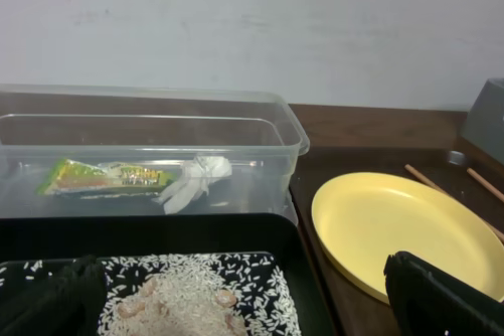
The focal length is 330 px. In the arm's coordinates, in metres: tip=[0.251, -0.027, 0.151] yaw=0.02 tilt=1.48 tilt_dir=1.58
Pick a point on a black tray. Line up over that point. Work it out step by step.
Black tray: pixel (1, 240)
Going straight down, the gripper lands: below the picture
Error right in the picture ~ -0.182 m
Error up in the picture ~ 0.123 m
Picture right, in the arm's axes = (cos(yaw), sin(yaw)) = (cos(0.02), sin(0.02)) = (1.000, 0.020)
Picture up, in the arm's axes = (-sin(yaw), cos(yaw)) = (-0.020, 1.000)
Move = error right * picture right + error up * picture up = -0.182 * (1.000, 0.020) + 0.123 * (-0.020, 1.000) = (-0.184, 0.119) m
Target = tip + move = (0.251, -0.027) + (-0.184, 0.119) = (0.067, 0.092) m
Length of the move = sqrt((-0.184)**2 + 0.119**2) = 0.219 m
Lined up to begin with (within 0.02 m)? 0.219 >= 0.02, so no
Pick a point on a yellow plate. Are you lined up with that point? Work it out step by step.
Yellow plate: pixel (383, 214)
Going straight down, the gripper lands: below the picture
Error right in the picture ~ 0.172 m
Error up in the picture ~ 0.210 m
Picture right, in the arm's axes = (cos(yaw), sin(yaw)) = (cos(0.02), sin(0.02)) = (1.000, 0.020)
Picture up, in the arm's axes = (-sin(yaw), cos(yaw)) = (-0.020, 1.000)
Move = error right * picture right + error up * picture up = 0.172 * (1.000, 0.020) + 0.210 * (-0.020, 1.000) = (0.168, 0.213) m
Target = tip + move = (0.251, -0.027) + (0.168, 0.213) = (0.419, 0.186) m
Length of the move = sqrt(0.168**2 + 0.213**2) = 0.271 m
Lined up (within 0.02 m)? 0.271 >= 0.02, so no
